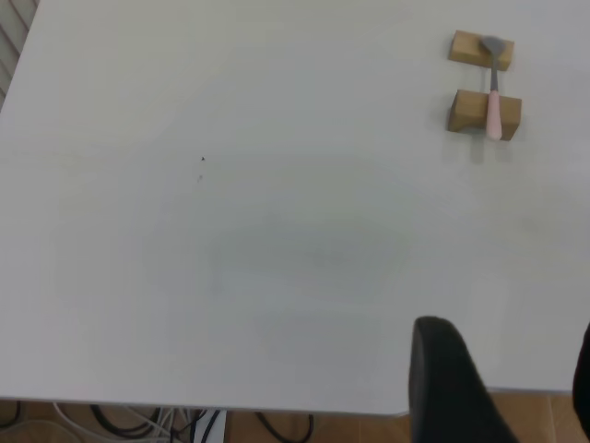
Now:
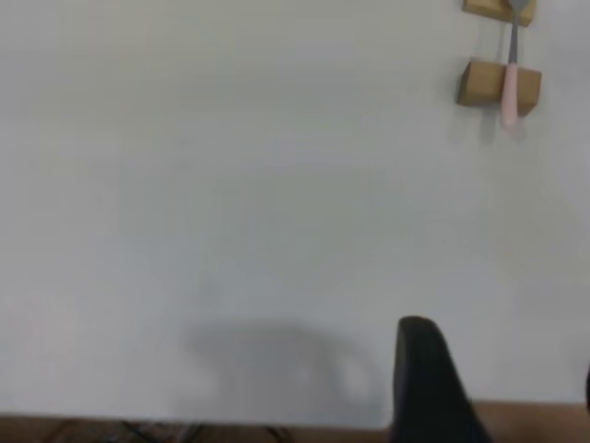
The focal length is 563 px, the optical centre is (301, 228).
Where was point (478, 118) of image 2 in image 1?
[468, 142]
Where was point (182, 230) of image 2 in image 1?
[197, 235]
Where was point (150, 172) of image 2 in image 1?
[171, 186]
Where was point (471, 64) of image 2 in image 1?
[458, 93]
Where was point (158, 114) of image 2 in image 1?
[180, 140]
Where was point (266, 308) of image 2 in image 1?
[276, 304]
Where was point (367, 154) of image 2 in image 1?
[369, 171]
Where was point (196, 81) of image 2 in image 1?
[215, 114]
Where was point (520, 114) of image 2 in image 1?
[505, 135]
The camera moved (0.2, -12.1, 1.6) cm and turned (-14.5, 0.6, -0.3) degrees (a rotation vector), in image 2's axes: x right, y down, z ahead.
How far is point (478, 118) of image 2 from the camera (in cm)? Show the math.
Same point in image 1: (468, 142)
Lens distortion: small
Without the rotation = (468, 142) rotated by (14.5, -0.6, 0.3) degrees = (475, -12)
Parallax in y = -12 - 118 = -130 px
Pixels from centre = -12 - 228 = -240 px
Depth = (focal length · move down - pixels from centre · move ahead) / parallax = (563 · (-12.1) - (-240) · 1.6) / (-130) = (-6812.3 - (-384)) / (-130) = -6428.3 / (-130) = 49.4 cm
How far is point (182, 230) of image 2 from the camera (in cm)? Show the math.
Same point in image 1: (197, 235)
Lens distortion: small
Without the rotation = (197, 235) rotated by (14.5, -0.6, 0.3) degrees = (188, 89)
Parallax in y = 89 - 230 = -141 px
Pixels from centre = 89 - 228 = -139 px
Depth = (focal length · move down - pixels from centre · move ahead) / parallax = (563 · (-12.1) - (-139) · 1.6) / (-141) = (-6812.3 - (-222.4)) / (-141) = -6589.9 / (-141) = 46.7 cm
